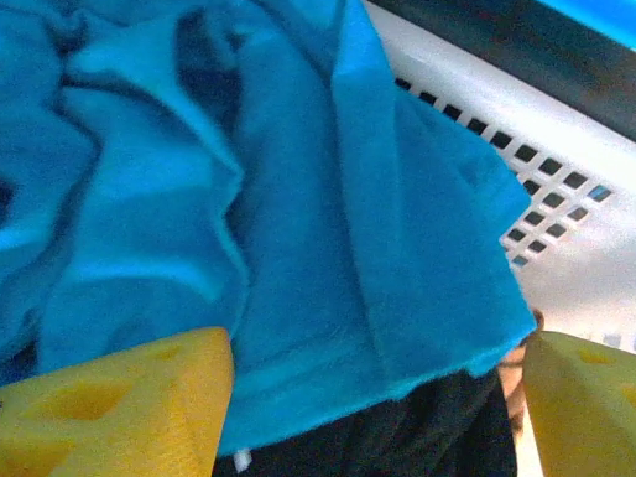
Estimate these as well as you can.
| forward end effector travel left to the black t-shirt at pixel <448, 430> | 31 mm. |
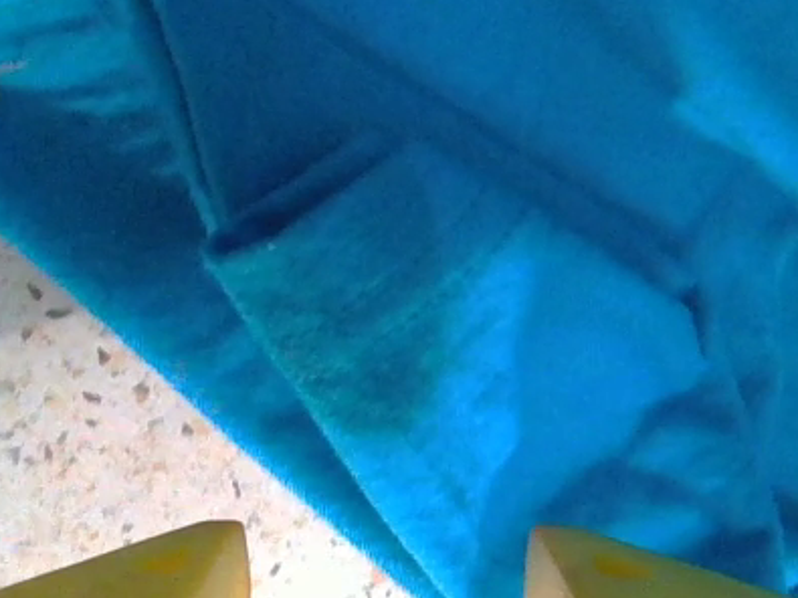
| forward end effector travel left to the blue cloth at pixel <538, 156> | 66 mm. |
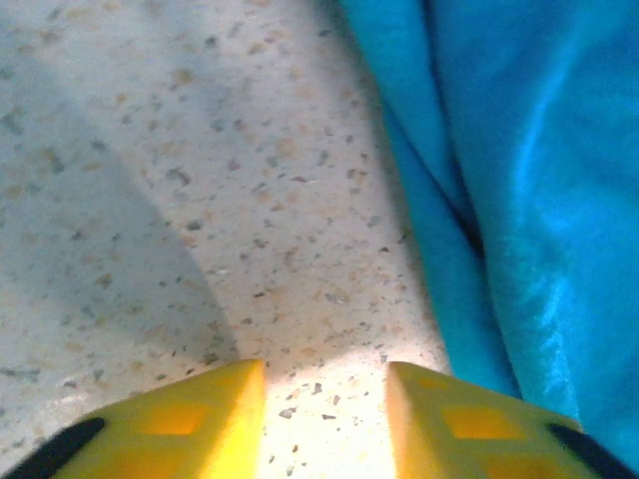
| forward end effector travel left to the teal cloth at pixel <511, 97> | 32 mm. |
